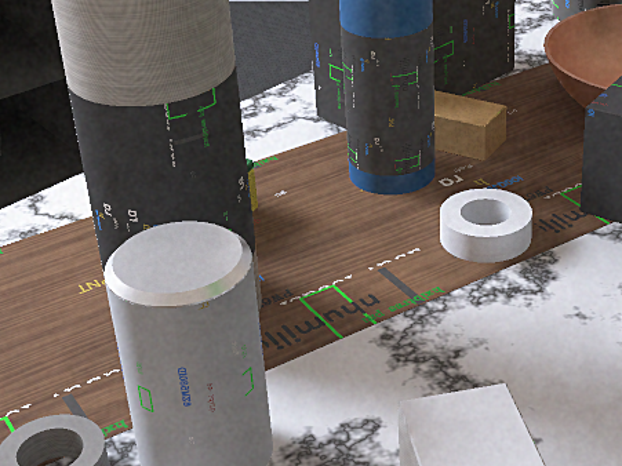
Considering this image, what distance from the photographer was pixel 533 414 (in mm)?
615

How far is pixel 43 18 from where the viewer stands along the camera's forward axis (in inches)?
74.20

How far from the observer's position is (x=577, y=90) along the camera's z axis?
2.735 ft

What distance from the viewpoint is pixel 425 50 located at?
76.4cm

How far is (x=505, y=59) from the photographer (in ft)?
3.117

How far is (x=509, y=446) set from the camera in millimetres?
518

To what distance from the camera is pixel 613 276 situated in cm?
71.2

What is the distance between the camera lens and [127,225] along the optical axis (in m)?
0.638

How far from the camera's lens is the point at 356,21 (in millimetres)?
750
